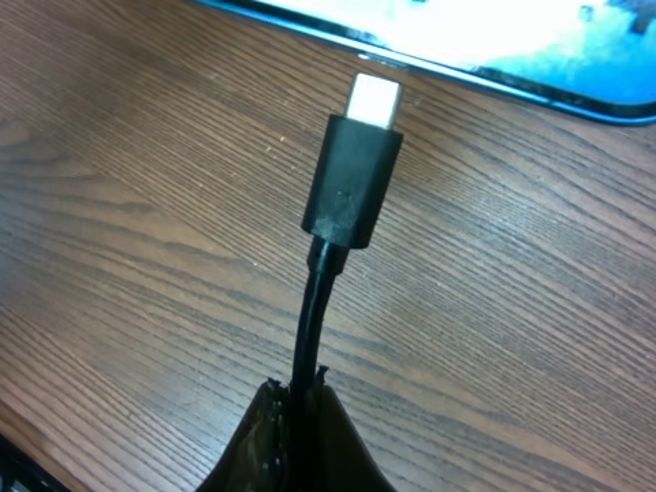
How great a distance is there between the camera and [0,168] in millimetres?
318

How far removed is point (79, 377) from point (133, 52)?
0.756ft

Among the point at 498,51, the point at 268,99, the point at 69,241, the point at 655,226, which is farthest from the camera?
the point at 69,241

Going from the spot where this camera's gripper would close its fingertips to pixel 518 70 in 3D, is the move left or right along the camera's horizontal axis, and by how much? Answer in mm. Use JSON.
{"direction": "right", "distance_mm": 29}

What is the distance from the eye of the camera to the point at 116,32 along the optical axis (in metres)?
0.302

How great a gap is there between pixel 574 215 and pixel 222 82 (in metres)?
0.226

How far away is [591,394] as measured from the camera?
244 mm

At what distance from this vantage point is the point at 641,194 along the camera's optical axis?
0.790 ft

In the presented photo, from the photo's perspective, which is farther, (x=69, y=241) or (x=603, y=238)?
(x=69, y=241)

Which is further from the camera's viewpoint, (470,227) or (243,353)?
(243,353)

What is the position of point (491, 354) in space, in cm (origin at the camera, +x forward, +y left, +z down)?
(25.3, -9.2, 6.1)

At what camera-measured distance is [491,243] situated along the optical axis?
0.254 m

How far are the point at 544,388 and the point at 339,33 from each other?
24.2 centimetres

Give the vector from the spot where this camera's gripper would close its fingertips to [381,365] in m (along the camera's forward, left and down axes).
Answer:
(0.169, -0.036, 0.036)

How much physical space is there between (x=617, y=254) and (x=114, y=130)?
320 mm

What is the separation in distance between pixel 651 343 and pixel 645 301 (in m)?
0.022

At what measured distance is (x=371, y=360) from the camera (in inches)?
10.45

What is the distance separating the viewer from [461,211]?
257mm

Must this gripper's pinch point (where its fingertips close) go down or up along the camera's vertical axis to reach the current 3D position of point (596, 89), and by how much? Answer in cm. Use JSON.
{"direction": "up", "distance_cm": 5.3}

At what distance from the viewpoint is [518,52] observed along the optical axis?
0.183 ft

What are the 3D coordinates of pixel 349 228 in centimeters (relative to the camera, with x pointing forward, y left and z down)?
(8.2, -0.4, -0.3)

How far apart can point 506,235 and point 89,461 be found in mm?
313

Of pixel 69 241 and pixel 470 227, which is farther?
pixel 69 241

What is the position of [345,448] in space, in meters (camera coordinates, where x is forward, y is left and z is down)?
(0.066, -0.002, 0.030)

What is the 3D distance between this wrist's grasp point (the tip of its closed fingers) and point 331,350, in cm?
17.7

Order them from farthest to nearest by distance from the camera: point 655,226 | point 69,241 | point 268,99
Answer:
point 69,241, point 268,99, point 655,226

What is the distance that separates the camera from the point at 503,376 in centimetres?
25.2
